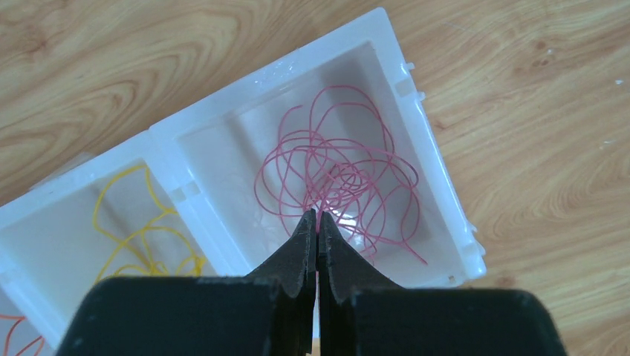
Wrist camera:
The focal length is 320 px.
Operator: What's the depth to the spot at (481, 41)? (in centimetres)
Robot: approx. 20.5 cm
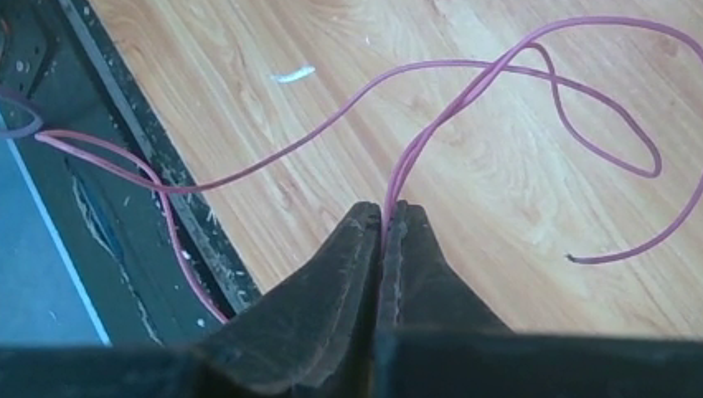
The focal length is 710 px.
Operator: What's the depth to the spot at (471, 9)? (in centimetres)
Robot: approx. 30.7 cm
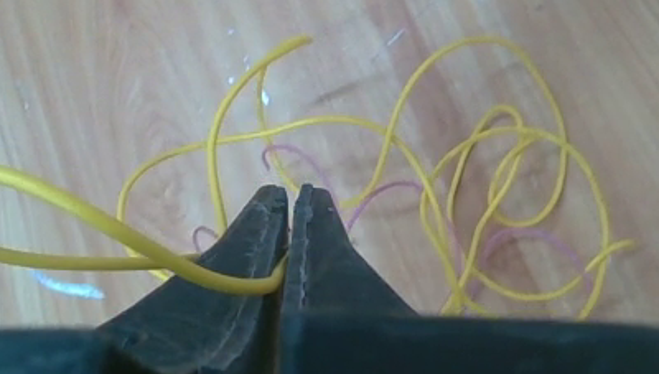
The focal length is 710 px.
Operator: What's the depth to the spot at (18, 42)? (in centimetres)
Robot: approx. 28.0 cm
